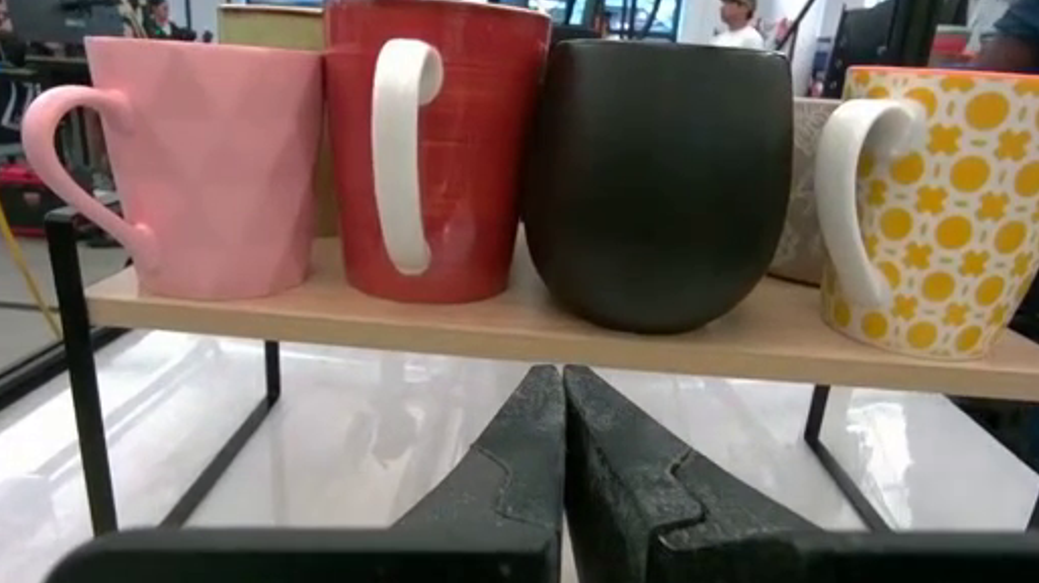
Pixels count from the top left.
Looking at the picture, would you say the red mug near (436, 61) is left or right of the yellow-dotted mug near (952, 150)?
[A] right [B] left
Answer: B
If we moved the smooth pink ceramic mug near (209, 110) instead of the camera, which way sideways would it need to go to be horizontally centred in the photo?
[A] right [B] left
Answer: A
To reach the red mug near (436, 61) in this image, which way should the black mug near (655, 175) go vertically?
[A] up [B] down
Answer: A
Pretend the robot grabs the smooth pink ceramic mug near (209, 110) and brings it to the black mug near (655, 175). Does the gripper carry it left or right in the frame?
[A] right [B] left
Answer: A
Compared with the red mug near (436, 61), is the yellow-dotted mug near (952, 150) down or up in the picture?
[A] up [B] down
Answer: B
